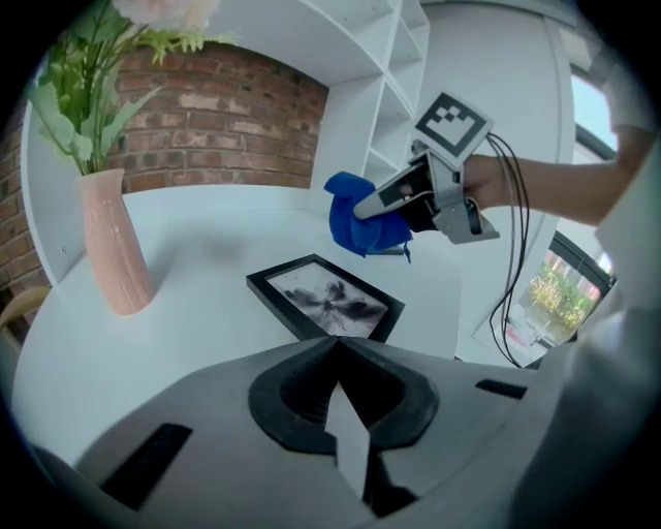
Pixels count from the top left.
- the surface at column 351, row 178 z-depth: 19.9 cm
- the surface at column 294, row 130 z-depth: 48.6 cm
- the surface at column 275, row 285 z-depth: 16.0 cm
